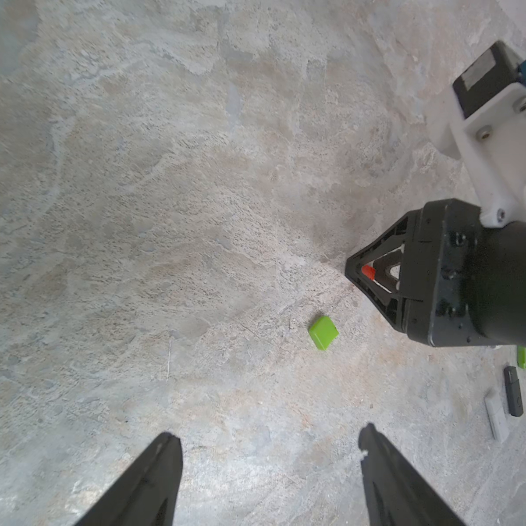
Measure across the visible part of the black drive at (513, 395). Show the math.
Real span: about 5.5 cm
Endpoints: (509, 366), (517, 416)
Span in the image = sqrt((517 - 509)^2 + (416 - 366)^2) = 51 px
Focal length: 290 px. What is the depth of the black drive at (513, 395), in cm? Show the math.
Depth = focal length * real span / span in the image = 290 * 5.5 / 51 = 31.3 cm
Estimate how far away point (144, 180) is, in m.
0.162
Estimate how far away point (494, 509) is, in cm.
31.8
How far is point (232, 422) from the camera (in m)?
0.180
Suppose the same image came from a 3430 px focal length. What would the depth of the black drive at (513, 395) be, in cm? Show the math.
Depth = focal length * real span / span in the image = 3430 * 5.5 / 51 = 369.9 cm
